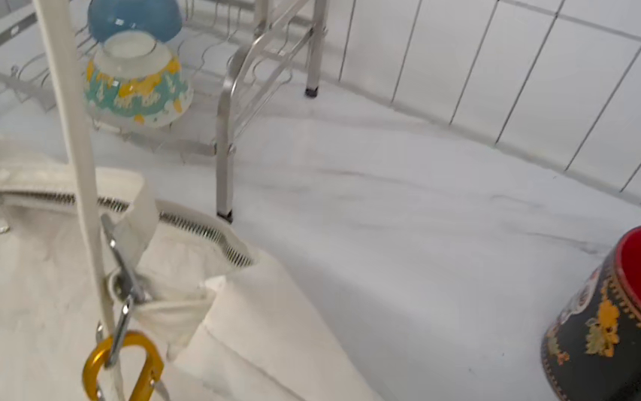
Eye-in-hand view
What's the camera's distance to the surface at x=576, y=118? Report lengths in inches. 23.0 inches
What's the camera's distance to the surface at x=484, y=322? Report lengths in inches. 17.5 inches
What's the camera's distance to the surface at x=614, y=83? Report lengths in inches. 21.7 inches
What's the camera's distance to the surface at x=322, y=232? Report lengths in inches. 18.9 inches
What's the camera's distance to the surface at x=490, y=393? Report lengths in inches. 15.9 inches
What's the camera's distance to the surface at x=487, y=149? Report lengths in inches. 23.3 inches
